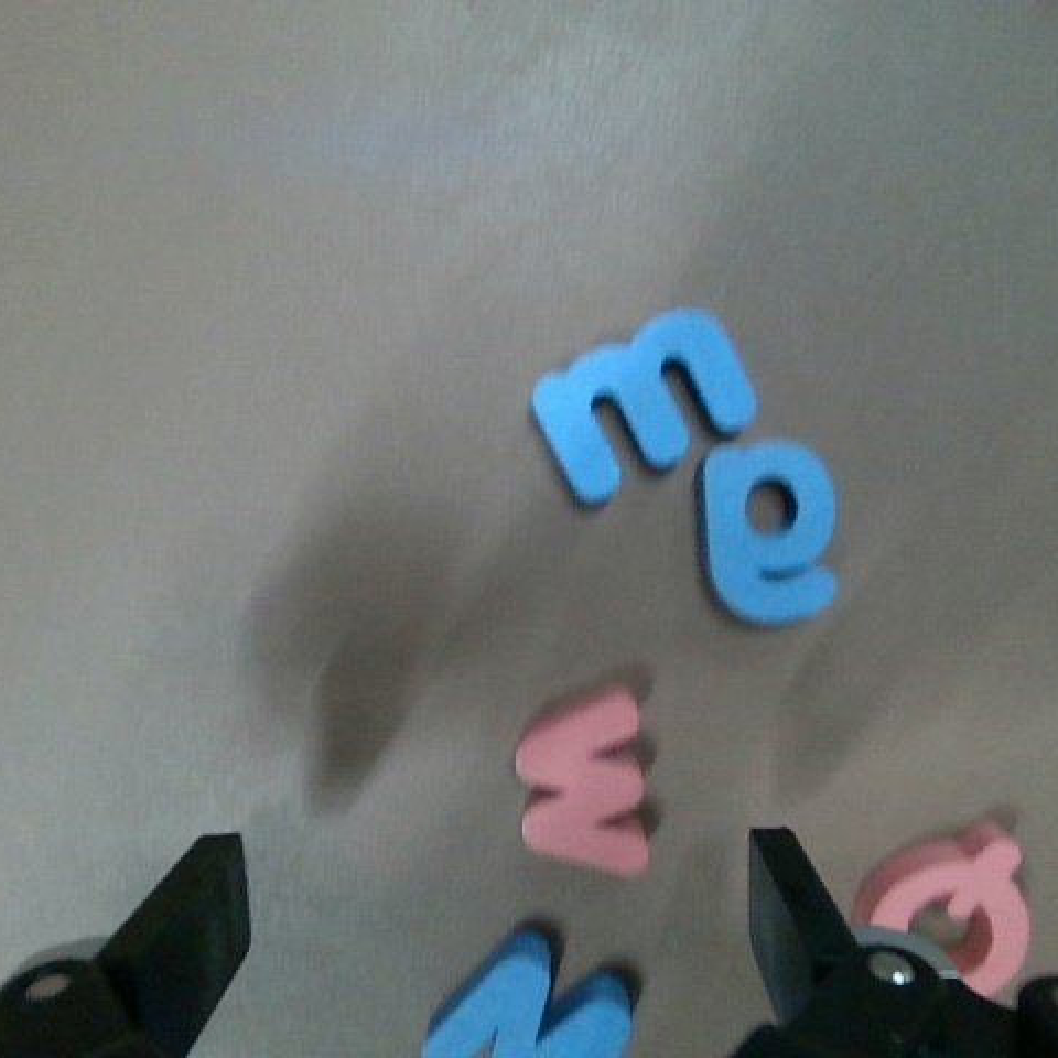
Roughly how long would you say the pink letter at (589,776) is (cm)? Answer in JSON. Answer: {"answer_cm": 3.4}
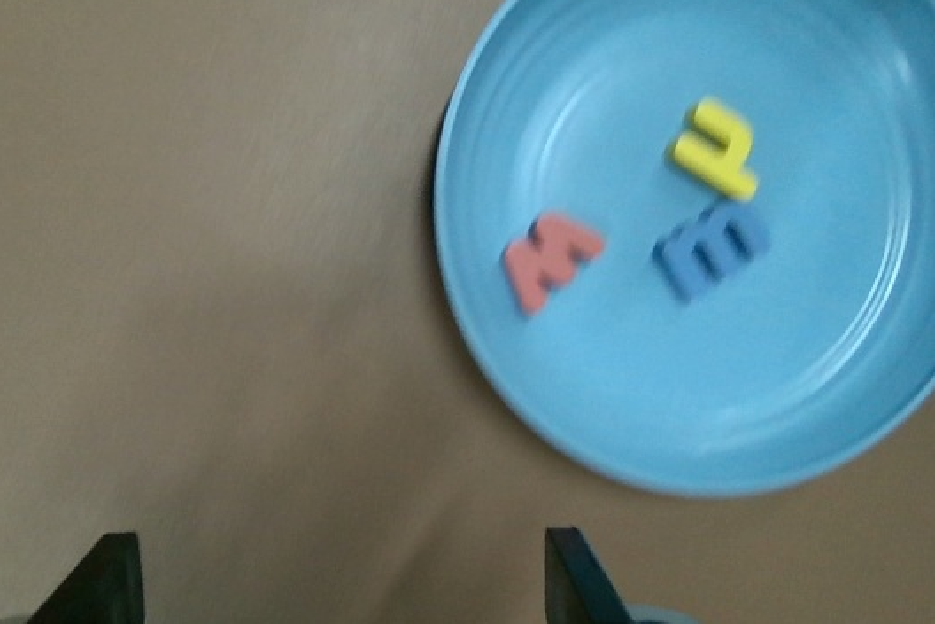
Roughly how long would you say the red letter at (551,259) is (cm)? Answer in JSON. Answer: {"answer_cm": 3.2}
